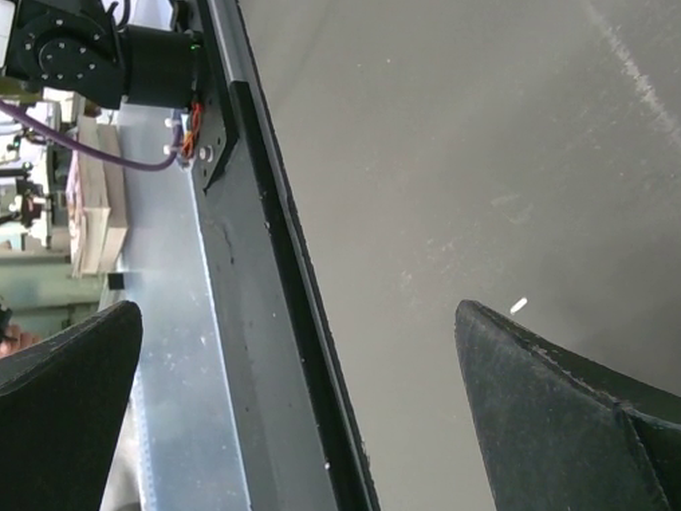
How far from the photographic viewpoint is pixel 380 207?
23.7 centimetres

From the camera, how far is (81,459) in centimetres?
10.7

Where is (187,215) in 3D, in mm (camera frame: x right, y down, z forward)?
(-146, -38, 490)

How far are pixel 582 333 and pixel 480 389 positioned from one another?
1.67 inches

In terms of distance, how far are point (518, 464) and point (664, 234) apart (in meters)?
0.070

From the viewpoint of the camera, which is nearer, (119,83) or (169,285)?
(119,83)

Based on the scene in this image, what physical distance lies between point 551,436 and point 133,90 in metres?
0.395

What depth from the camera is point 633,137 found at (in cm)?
13.9

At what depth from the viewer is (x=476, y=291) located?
18.8 cm

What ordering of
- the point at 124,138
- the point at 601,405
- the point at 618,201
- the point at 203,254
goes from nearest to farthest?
the point at 601,405, the point at 618,201, the point at 203,254, the point at 124,138

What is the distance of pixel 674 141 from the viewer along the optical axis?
13.1cm

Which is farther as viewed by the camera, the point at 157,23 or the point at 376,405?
the point at 157,23

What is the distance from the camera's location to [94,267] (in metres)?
0.793

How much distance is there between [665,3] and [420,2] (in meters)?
0.098

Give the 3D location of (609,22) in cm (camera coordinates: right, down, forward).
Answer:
(7.3, -6.3, 14.3)

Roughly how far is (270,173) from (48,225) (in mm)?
3296

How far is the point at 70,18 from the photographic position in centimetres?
34.0

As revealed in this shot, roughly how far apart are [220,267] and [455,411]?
0.258 metres

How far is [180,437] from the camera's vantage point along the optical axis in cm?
53.0

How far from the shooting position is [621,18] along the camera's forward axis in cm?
14.0

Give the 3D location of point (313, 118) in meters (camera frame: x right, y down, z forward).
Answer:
(-0.015, -0.075, 0.287)

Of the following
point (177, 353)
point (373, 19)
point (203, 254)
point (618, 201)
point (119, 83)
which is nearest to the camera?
point (618, 201)

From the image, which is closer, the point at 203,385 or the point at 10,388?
the point at 10,388
